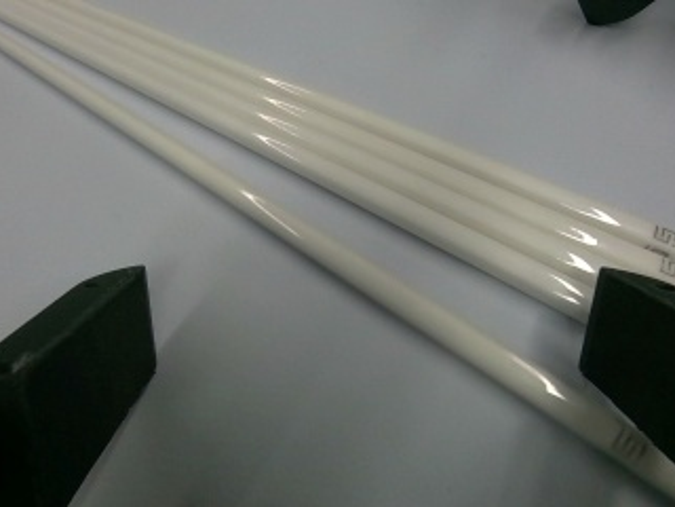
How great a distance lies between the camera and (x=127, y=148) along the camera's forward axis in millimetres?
125

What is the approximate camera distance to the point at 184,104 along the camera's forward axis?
128 millimetres

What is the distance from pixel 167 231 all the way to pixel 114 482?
0.186 feet

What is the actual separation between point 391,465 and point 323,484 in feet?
0.045

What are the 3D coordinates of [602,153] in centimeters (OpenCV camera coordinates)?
(7.2, -2.7, 12.6)

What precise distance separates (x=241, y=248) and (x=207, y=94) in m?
0.050

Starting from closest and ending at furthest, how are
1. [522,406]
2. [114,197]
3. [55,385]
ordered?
[55,385] → [522,406] → [114,197]

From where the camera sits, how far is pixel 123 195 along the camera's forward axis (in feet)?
0.388

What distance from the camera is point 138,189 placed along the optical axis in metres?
0.119

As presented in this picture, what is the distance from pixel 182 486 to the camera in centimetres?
8.8

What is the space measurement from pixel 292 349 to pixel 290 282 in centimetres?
1.6

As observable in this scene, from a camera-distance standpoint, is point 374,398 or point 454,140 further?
point 454,140

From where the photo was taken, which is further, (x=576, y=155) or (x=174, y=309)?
(x=576, y=155)

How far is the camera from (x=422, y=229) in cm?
10.9

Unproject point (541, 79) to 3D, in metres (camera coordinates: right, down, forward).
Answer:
(0.061, -0.052, 0.138)

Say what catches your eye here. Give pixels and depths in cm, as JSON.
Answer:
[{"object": "outermost chopstick", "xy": [321, 252], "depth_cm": 11.0}]

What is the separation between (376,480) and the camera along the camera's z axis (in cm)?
8.9

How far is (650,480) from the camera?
0.078 m
